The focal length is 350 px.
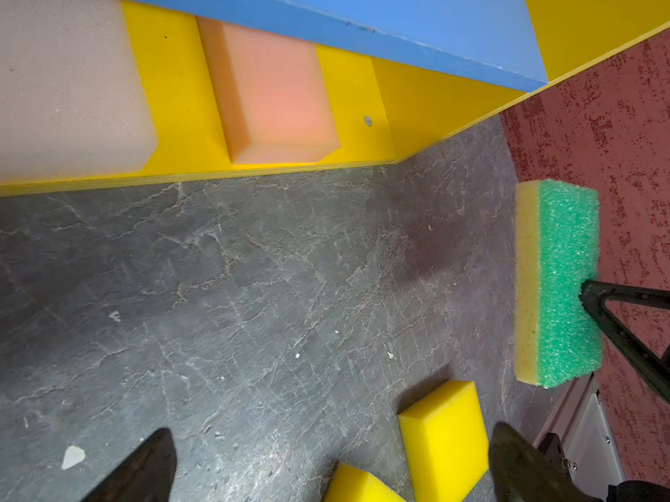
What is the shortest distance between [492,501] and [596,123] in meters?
0.504

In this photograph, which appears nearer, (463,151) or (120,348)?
(120,348)

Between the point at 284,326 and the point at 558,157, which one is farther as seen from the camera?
the point at 558,157

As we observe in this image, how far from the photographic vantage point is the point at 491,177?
19.40 inches

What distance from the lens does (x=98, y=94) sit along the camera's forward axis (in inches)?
6.07

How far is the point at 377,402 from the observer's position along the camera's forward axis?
0.928 ft

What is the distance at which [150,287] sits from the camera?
19.1cm

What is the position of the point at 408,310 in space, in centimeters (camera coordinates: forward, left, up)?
(32.6, -6.8, -5.2)

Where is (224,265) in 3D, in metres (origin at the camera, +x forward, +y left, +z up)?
(0.220, 0.070, -0.009)

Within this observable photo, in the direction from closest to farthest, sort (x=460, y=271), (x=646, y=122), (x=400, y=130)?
(x=400, y=130) → (x=460, y=271) → (x=646, y=122)

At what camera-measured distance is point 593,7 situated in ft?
0.715

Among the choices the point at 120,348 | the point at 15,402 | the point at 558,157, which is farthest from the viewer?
the point at 558,157

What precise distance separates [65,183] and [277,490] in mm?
199

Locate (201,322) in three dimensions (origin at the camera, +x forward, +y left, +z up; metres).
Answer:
(0.205, 0.079, -0.039)

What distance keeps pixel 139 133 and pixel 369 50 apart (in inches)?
4.39

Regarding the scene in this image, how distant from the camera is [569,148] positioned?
0.552 meters

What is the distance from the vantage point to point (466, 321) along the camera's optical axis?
15.18 inches

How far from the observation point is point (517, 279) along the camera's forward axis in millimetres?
218

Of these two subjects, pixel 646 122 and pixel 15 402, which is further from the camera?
pixel 646 122

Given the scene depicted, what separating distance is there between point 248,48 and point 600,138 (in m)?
0.549

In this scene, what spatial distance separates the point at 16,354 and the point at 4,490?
0.050 metres

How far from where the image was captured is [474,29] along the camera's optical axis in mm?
174

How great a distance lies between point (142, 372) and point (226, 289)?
0.201 feet
